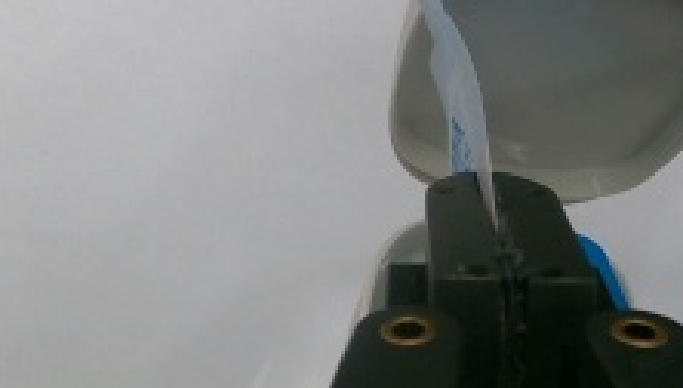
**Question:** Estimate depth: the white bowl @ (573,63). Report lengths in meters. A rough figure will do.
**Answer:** Approximately 0.15 m.

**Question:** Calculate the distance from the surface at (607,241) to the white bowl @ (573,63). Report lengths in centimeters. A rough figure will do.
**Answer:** The distance is about 18 cm.

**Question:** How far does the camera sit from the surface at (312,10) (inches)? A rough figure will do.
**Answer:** 14 in, roughly.

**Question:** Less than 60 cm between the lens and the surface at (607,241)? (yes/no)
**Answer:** Yes

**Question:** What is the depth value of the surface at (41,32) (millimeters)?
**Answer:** I'd say 335 mm.

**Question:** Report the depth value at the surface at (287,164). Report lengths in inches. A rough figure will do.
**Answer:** 12 in, roughly.

